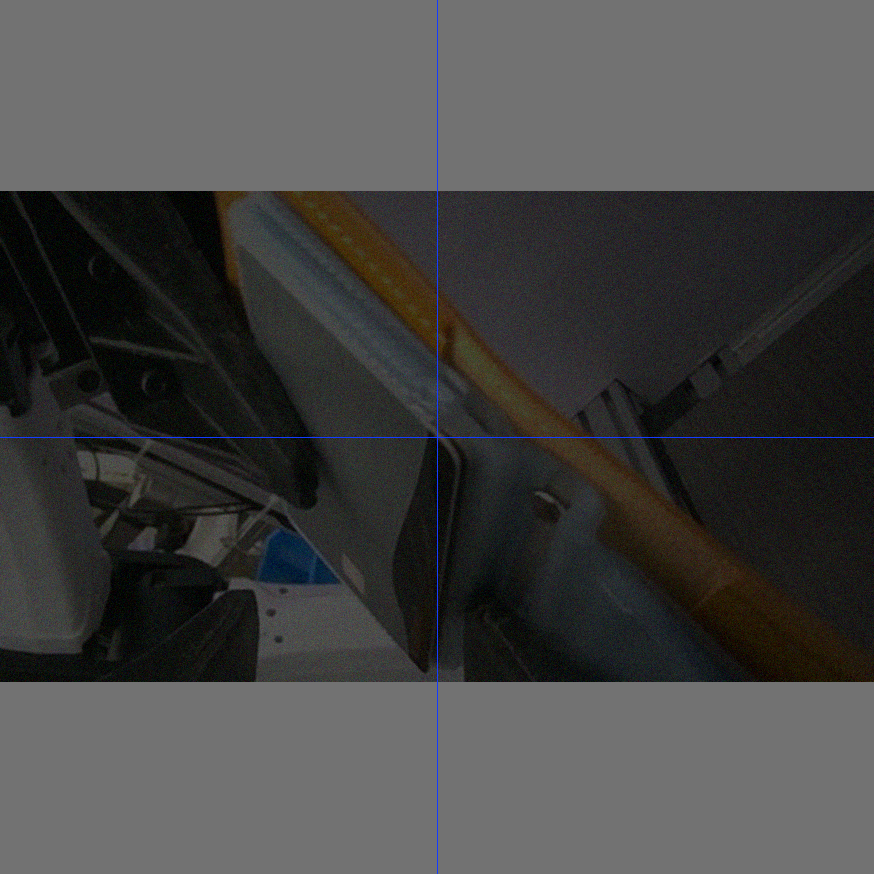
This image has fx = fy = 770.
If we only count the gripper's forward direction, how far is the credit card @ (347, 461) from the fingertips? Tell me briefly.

Around 0.3 in to go.

